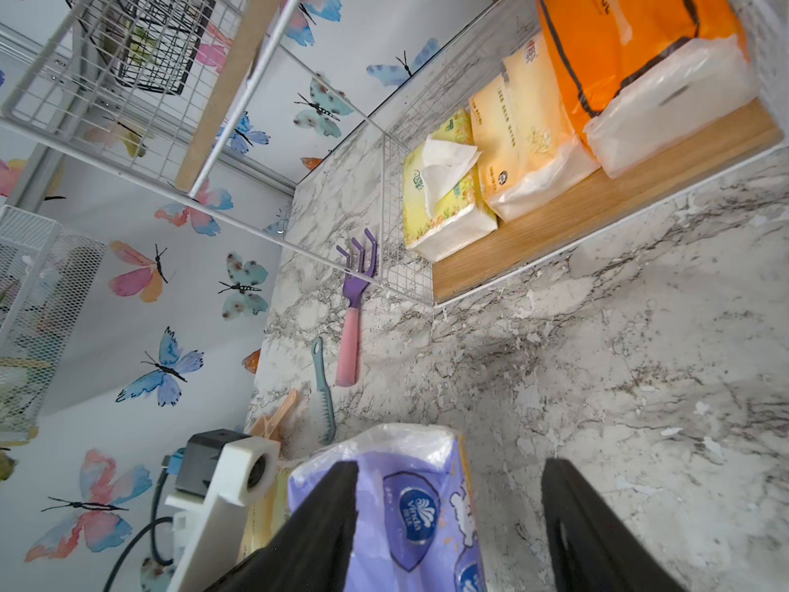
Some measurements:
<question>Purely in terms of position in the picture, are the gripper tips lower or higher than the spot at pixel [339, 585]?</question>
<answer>higher</answer>
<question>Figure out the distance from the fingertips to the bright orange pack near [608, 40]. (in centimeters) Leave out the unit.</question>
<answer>25.6</answer>
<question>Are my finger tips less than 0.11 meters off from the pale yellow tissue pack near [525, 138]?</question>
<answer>no</answer>
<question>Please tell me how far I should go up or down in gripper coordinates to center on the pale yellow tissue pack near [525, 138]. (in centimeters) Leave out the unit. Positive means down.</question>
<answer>-7.3</answer>
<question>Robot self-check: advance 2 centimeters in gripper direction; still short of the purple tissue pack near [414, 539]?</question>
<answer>yes</answer>
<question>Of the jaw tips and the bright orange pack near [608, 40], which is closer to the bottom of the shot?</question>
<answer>the jaw tips</answer>
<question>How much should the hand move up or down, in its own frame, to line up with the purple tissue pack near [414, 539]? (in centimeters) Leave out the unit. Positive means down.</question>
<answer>8.6</answer>
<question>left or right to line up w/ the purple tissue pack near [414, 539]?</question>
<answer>left</answer>
